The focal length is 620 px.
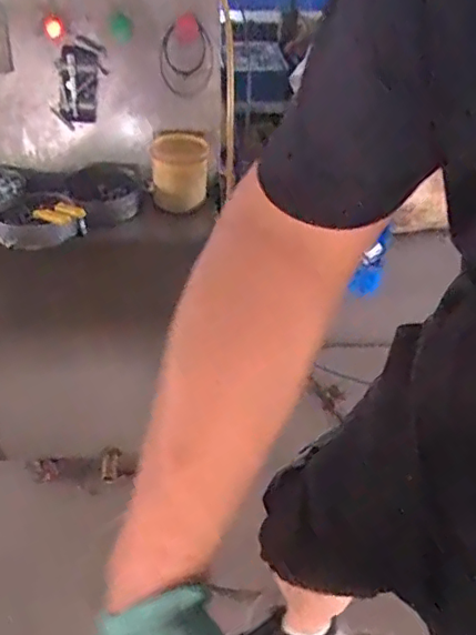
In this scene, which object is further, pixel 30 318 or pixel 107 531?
pixel 107 531

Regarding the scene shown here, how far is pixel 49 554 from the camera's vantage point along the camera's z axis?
1510 millimetres

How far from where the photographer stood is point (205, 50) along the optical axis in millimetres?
1107

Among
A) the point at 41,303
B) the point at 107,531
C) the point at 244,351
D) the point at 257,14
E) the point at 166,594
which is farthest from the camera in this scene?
the point at 257,14

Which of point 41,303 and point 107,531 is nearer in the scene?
point 41,303

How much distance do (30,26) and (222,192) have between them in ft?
1.449

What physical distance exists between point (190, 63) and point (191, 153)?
16.0 centimetres

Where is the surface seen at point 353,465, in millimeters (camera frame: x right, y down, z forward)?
(112, 144, 601)

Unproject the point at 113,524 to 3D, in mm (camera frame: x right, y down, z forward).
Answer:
(-321, 534, 1572)

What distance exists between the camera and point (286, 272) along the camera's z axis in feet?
1.192

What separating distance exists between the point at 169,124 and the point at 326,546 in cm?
89.7

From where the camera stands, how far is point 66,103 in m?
1.103

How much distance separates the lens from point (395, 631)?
119.4cm

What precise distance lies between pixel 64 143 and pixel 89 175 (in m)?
0.072

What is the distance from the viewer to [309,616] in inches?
42.96

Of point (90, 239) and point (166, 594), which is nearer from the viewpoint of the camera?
point (166, 594)

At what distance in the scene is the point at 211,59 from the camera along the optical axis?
1.114 m

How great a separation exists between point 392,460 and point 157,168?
0.710 metres

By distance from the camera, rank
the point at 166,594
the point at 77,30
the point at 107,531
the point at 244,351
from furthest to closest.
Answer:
the point at 107,531 > the point at 77,30 > the point at 244,351 > the point at 166,594

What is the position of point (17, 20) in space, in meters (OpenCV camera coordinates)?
(-0.379, -0.509, 1.056)

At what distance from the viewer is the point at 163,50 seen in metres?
1.075

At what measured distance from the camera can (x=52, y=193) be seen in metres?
1.117

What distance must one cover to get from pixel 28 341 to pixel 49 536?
564mm
